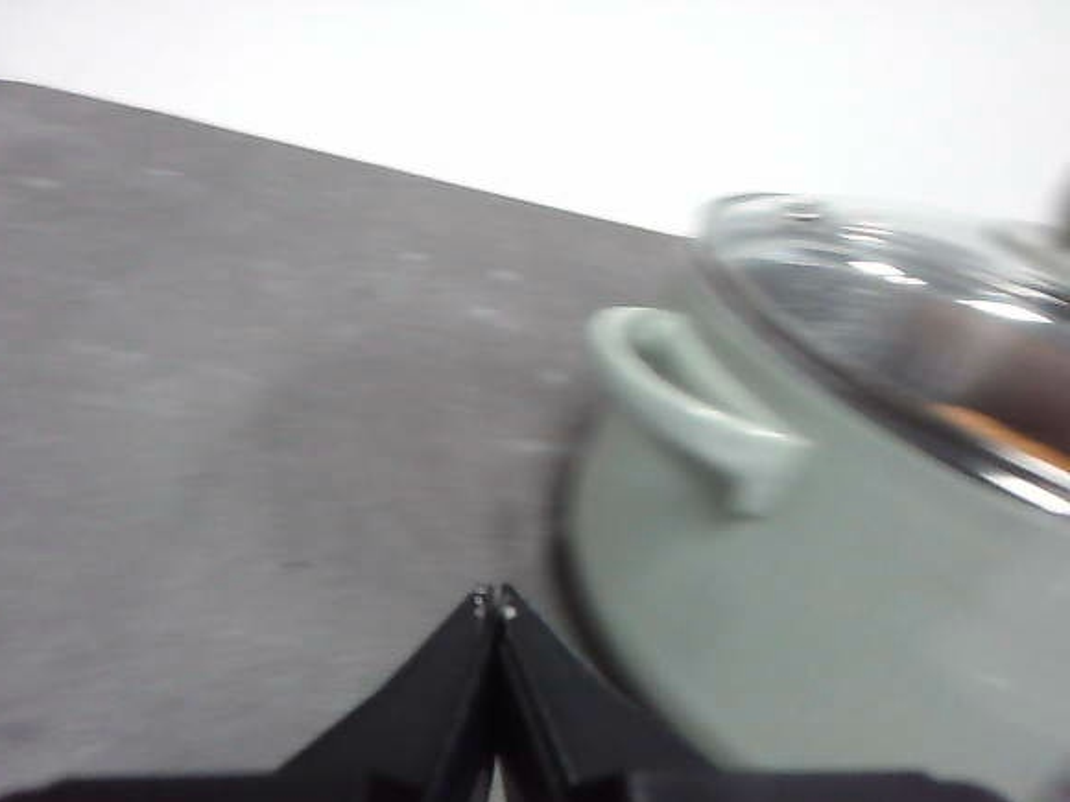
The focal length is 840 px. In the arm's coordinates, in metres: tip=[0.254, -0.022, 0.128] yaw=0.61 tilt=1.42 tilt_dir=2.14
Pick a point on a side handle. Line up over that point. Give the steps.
Side handle: pixel (692, 415)
Going straight down, the gripper lands: below the image
Error right in the image ≈ 0.051 m
Error up in the image ≈ 0.085 m
Image right, in the arm's axes = (cos(yaw), sin(yaw)) = (cos(0.61), sin(0.61)) = (0.820, 0.573)
Image up, in the arm's axes = (-sin(yaw), cos(yaw)) = (-0.573, 0.820)
Move = error right · image right + error up · image up = 0.051 · (0.820, 0.573) + 0.085 · (-0.573, 0.820) = (-0.007, 0.099) m
Goal = tip + move = (0.254, -0.022) + (-0.007, 0.099) = (0.247, 0.077) m
Distance to move = √((-0.007)² + 0.099²) = 0.099 m
Lined up to begin with (within 0.02 m)? 0.099 ≥ 0.02, so no
